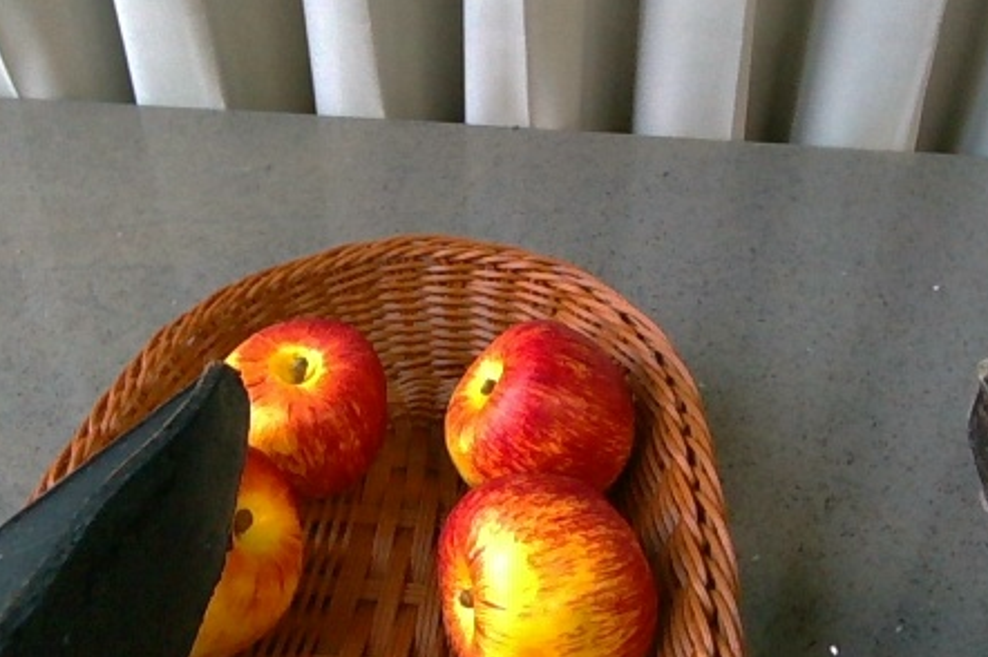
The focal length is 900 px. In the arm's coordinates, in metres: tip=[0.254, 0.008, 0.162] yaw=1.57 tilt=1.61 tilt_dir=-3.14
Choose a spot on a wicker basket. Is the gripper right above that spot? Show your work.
Wicker basket: pixel (694, 465)
Spot straight below the gripper: below the image
Error right in the image ≈ 0.059 m
Error up in the image ≈ 0.158 m
Image right, in the arm's axes = (cos(yaw), sin(yaw)) = (cos(1.57), sin(1.57)) = (0.001, 1.000)
Image up, in the arm's axes = (-sin(yaw), cos(yaw)) = (-1.000, 0.001)
Move = error right · image right + error up · image up = 0.059 · (0.001, 1.000) + 0.158 · (-1.000, 0.001) = (-0.158, 0.059) m
New position = tip + move = (0.254, 0.008) + (-0.158, 0.059) = (0.096, 0.067) m
Length of the move = √((-0.158)² + 0.059²) = 0.169 m
Lined up (within 0.02 m)? 0.169 ≥ 0.02, so no
